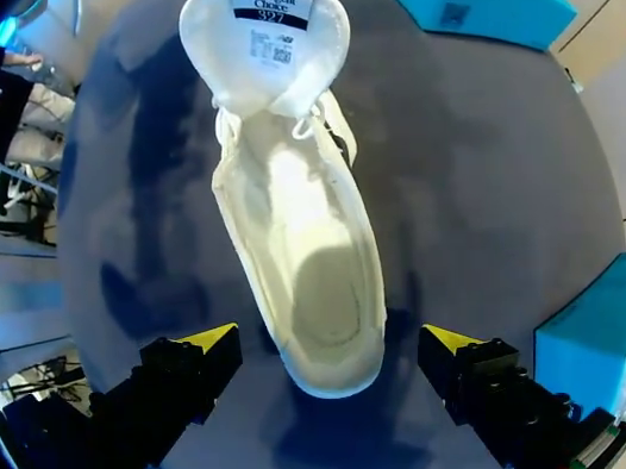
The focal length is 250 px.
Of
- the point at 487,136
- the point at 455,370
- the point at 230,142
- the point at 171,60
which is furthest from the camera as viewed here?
the point at 171,60

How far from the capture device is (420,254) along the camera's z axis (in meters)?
0.210

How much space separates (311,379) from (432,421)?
206mm

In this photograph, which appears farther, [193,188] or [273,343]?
[193,188]

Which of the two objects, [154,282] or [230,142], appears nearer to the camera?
[230,142]

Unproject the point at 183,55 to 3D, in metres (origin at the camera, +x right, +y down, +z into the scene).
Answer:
(-0.195, -0.262, 0.262)

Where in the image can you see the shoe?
(292, 244)

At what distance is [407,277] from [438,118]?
0.170 m

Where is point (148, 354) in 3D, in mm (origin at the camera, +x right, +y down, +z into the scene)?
(-61, 43, 70)

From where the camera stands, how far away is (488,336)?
0.194 m

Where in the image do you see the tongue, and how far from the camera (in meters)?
(264, 35), 0.093 meters

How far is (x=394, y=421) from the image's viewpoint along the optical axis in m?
0.194

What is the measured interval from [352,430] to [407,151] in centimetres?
28.6

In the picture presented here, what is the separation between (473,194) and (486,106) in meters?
0.124

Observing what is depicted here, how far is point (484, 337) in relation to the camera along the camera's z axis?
19.4 centimetres

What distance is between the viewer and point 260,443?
20.2 cm

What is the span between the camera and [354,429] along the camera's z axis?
19.7 centimetres

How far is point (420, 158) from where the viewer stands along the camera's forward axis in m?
0.218

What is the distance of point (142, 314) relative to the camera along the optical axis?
8.94 inches
